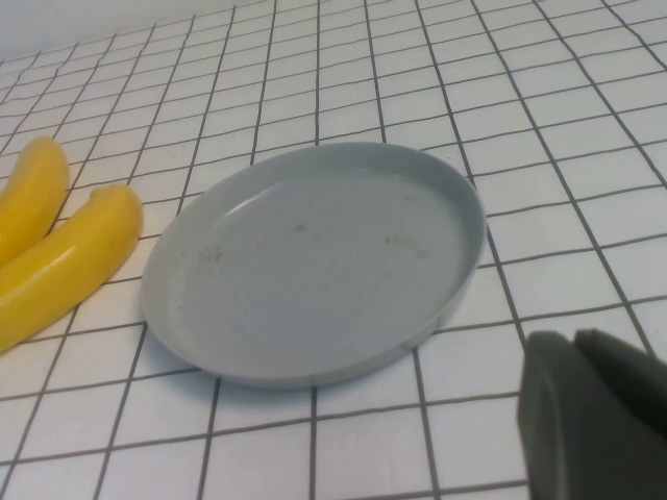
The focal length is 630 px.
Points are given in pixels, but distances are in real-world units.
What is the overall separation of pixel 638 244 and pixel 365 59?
307 mm

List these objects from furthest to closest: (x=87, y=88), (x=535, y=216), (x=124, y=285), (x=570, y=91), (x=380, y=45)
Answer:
(x=87, y=88), (x=380, y=45), (x=570, y=91), (x=124, y=285), (x=535, y=216)

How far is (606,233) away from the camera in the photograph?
0.327 metres

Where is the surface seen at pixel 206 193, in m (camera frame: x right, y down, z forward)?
(-0.079, -0.045, 0.401)

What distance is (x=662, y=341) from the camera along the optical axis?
274mm

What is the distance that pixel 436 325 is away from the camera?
0.296 m

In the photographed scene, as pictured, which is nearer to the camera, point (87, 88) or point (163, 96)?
point (163, 96)

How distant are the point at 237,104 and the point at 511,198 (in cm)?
26.7

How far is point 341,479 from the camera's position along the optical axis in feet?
0.849

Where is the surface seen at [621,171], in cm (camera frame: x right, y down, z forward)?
(16.5, -5.2, 36.2)

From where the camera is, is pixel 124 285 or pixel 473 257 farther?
pixel 124 285

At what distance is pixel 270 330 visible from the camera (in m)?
0.328

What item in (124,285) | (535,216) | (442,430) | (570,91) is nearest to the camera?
(442,430)

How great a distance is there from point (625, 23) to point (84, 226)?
0.421 m

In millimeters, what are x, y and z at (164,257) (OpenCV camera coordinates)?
(-98, -3, 371)

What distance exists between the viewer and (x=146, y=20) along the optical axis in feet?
2.390

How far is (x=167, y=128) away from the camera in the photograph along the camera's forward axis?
0.531m

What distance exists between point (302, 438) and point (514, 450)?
89 millimetres

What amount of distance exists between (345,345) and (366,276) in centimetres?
4.8

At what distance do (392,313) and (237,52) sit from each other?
1.311 ft

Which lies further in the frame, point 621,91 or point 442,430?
point 621,91

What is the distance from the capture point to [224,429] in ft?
0.955

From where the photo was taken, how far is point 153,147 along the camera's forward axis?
511mm
